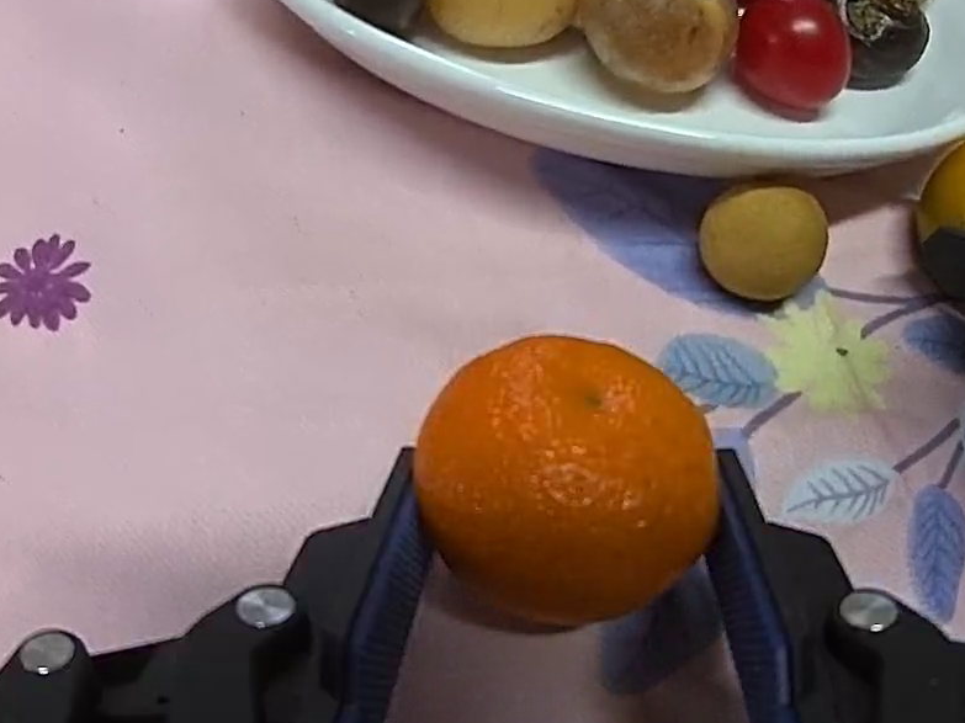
If a scanner read this picture from top to bottom, which of the small tan fruit at (x=761, y=239) or the orange mandarin at (x=565, y=476) would get scanned last? the orange mandarin
To push the small tan fruit at (x=761, y=239) toward the orange mandarin at (x=565, y=476), which side of the small tan fruit at (x=761, y=239) does my hand go on, right or left, from the camera's view? right
In a list sorted by decreasing x-coordinate, would an object exactly at the image centre come after or before the small tan fruit at (x=761, y=239)? after
